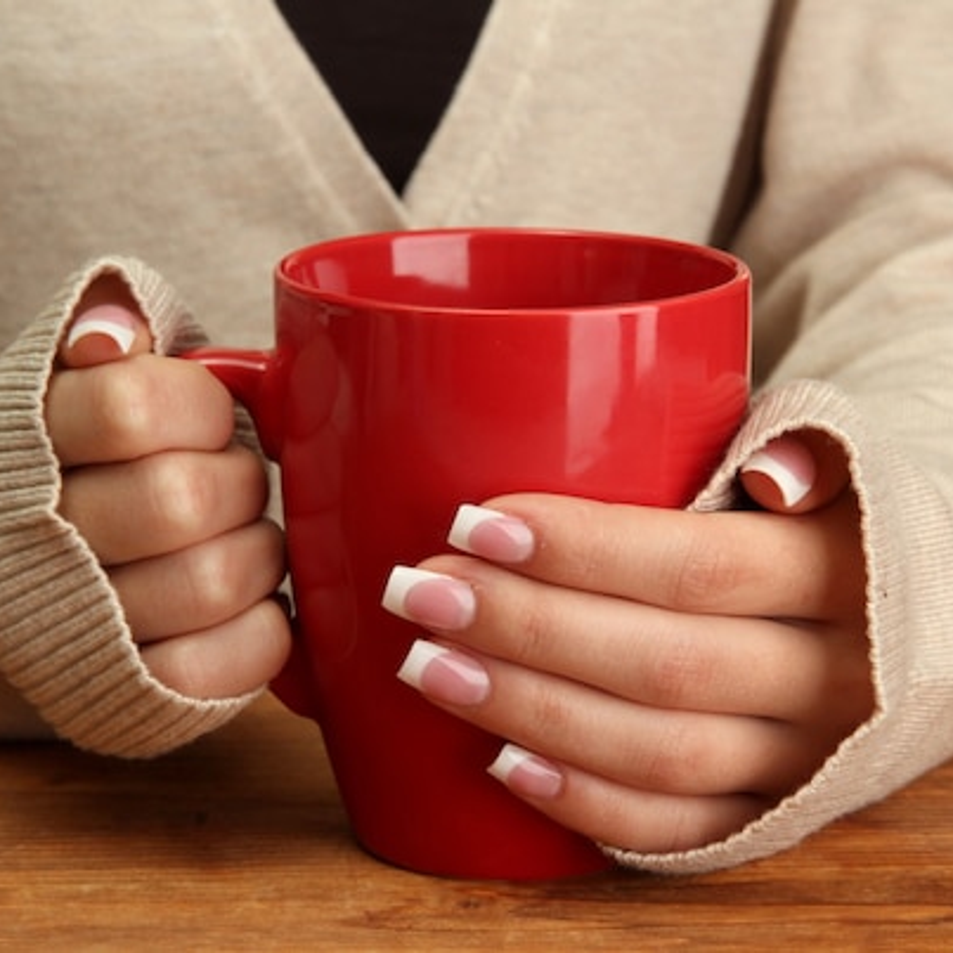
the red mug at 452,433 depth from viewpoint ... 50 cm
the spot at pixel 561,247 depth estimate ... 56 cm
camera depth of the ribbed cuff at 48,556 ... 53 cm
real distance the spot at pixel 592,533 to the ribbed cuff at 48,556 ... 11 cm
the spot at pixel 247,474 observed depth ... 54 cm
